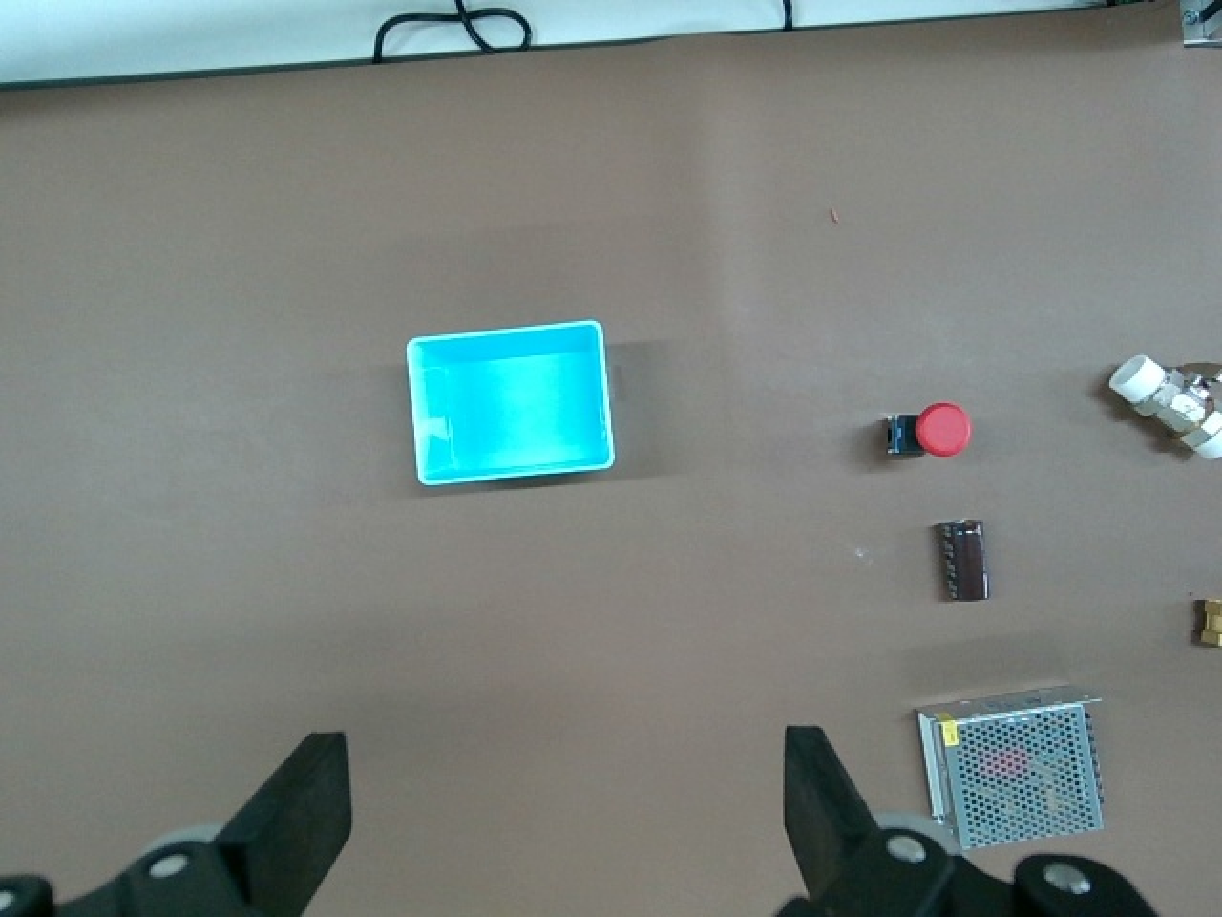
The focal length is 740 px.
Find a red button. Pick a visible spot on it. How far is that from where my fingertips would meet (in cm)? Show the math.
Where the fingertips would meet: at (570, 746), depth ~ 16.4 cm
Red button: at (944, 425), depth ~ 52.1 cm
Forward = object depth - fingertip depth = 52.1 - 16.4 = 35.7 cm
Right of the fingertips ~ 24.1 cm
Down from the fingertips ~ -9.2 cm
Total distance = sqrt(forward**2 + right**2 + down**2) = sqrt(35.7**2 + 24.1**2 + (-9.2)**2) = 44.0 cm
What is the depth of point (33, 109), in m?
0.618
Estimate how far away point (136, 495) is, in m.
0.612
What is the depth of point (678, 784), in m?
0.598
